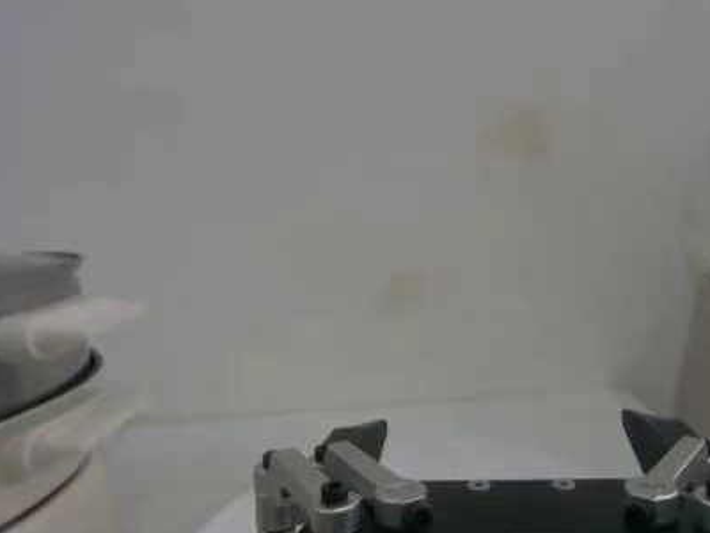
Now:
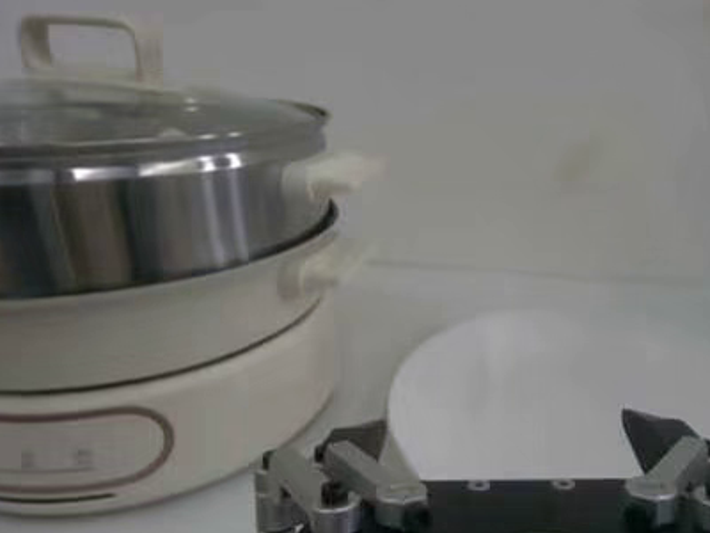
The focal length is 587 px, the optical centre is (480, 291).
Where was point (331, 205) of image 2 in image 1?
[92, 355]
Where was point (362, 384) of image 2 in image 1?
out of view
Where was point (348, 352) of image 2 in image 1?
[140, 529]
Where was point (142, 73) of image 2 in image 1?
out of view
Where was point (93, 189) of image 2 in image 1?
out of view
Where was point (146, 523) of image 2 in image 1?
out of view
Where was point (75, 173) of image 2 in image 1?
out of view
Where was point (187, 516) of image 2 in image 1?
out of view
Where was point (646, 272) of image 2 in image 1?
[487, 387]
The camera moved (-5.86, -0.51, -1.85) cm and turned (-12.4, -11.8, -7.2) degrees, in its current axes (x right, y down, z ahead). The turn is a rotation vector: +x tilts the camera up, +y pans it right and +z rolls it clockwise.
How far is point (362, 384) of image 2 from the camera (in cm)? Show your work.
In image 1: out of view, so can't triangulate
Depth ≈ 50.5 cm
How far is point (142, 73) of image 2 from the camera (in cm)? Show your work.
In image 1: out of view, so can't triangulate
Depth ≈ 38.0 cm
